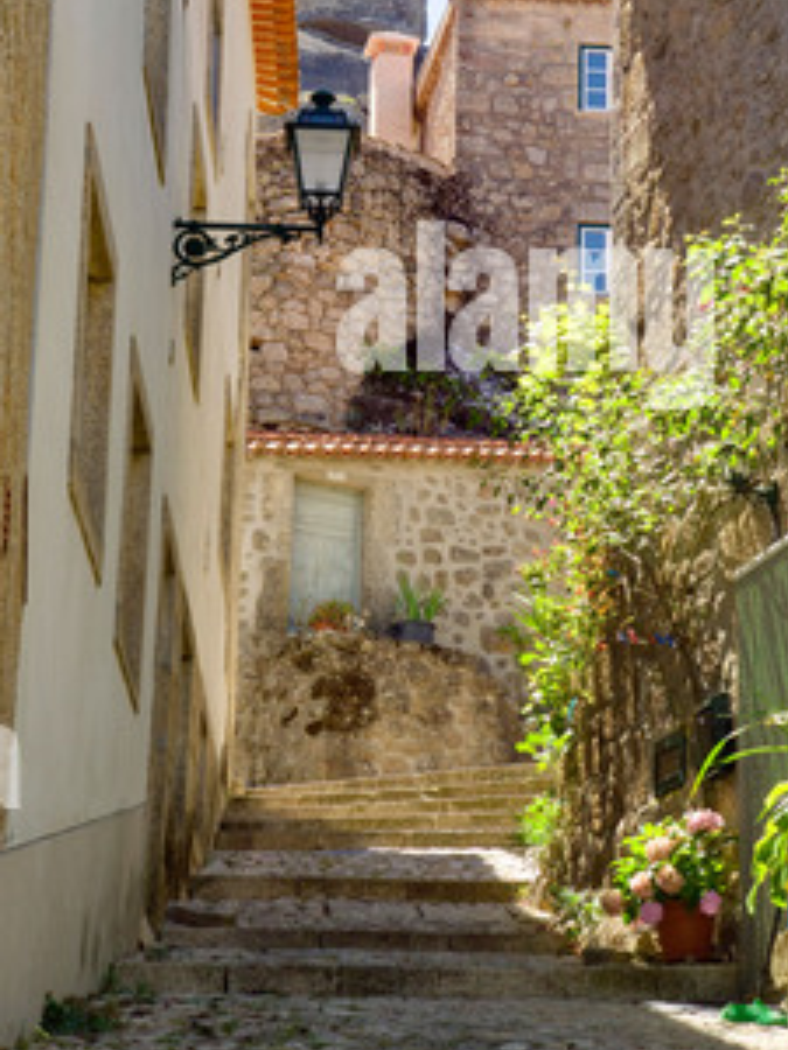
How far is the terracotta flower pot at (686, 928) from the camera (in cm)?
994.5
